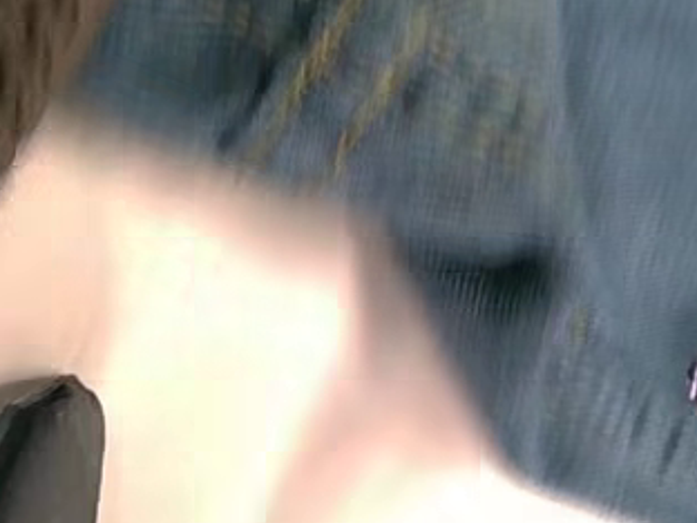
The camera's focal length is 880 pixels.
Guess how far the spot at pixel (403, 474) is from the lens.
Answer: Approx. 12.0 cm.
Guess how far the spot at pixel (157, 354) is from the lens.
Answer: Approx. 10.5 cm.
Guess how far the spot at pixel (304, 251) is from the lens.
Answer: Approx. 11.1 cm.
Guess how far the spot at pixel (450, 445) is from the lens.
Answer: Approx. 12.2 cm.
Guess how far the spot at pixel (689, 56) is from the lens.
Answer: Approx. 14.5 cm.
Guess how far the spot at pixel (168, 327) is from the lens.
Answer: Approx. 10.5 cm.
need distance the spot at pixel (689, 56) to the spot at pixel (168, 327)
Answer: Approx. 9.6 cm.
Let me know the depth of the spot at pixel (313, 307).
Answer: Approx. 11.3 cm.
